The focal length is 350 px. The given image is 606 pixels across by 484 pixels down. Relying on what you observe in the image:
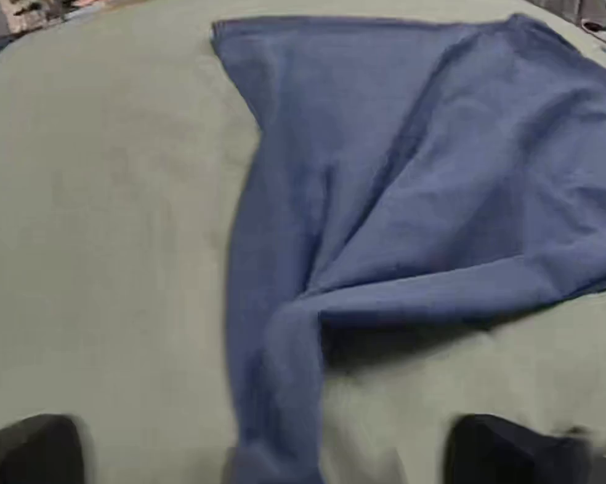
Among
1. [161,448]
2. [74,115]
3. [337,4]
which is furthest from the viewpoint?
[337,4]

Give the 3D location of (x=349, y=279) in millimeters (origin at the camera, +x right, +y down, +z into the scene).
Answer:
(23, 18, 167)

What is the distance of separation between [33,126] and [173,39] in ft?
0.81

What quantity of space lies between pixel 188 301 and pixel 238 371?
42mm

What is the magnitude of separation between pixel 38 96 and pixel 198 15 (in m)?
0.34

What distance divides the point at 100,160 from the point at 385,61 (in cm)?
27.4

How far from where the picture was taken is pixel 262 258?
0.17 m

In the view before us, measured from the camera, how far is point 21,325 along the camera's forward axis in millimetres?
138

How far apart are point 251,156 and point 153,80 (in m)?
0.19

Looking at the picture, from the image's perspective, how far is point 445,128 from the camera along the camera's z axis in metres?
0.25

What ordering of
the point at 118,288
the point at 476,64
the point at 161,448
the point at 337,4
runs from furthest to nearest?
the point at 337,4 > the point at 476,64 > the point at 118,288 > the point at 161,448

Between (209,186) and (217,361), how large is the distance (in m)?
0.11

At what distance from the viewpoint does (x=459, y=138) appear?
24.7 centimetres

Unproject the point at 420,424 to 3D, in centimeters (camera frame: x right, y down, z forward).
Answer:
(5.0, 7.4, 12.7)

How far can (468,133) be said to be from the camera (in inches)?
9.90

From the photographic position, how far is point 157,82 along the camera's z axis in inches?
12.23

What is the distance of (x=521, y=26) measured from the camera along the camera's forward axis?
15.76 inches

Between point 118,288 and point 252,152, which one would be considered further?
point 252,152

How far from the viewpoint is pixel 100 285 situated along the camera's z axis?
0.16 m

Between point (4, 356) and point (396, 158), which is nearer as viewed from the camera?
point (4, 356)

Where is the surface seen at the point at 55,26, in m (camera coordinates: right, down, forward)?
(-0.668, -0.621, 0.692)

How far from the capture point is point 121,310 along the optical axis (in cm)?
15.0

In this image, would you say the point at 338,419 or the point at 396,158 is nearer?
the point at 338,419
